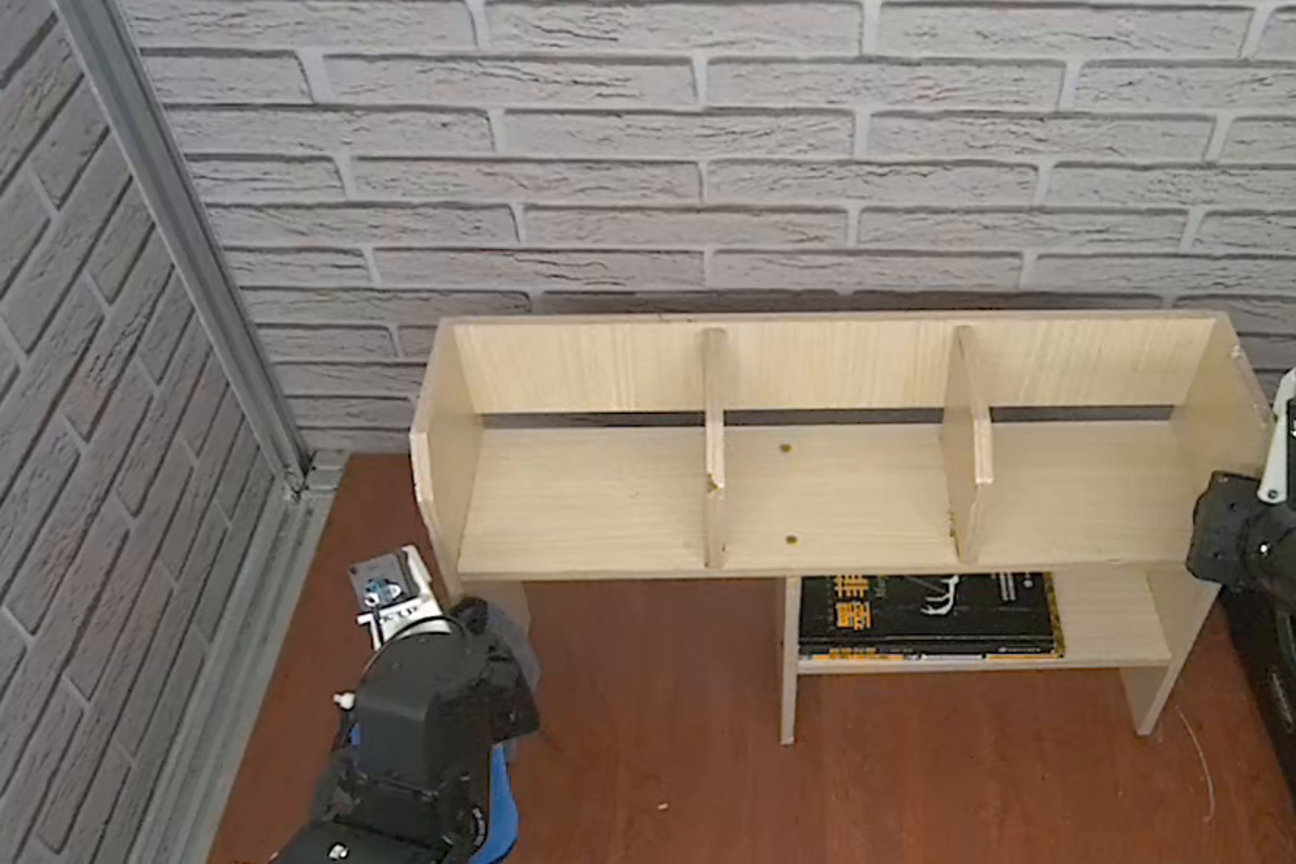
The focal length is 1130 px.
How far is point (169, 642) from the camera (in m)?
1.035
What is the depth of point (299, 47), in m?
0.916
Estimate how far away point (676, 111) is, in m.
0.958
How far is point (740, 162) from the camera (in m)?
0.999
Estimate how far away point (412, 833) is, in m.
0.582
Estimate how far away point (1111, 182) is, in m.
1.009
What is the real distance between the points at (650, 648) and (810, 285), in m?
0.384
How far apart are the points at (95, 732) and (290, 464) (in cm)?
41.6
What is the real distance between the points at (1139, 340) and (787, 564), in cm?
31.1
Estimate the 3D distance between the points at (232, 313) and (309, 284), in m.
0.077
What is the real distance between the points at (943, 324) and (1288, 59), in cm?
39.8
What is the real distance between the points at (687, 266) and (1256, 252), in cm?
54.0
